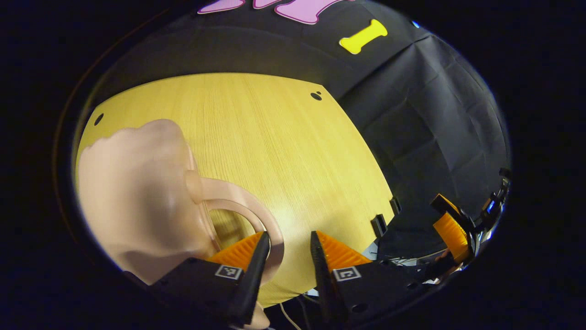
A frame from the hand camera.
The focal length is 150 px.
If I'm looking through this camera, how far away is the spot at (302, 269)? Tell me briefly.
Around 0.234 meters.
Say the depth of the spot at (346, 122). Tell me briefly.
Close to 0.603 meters.
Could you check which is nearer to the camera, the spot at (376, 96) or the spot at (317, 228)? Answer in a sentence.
The spot at (317, 228) is closer to the camera.
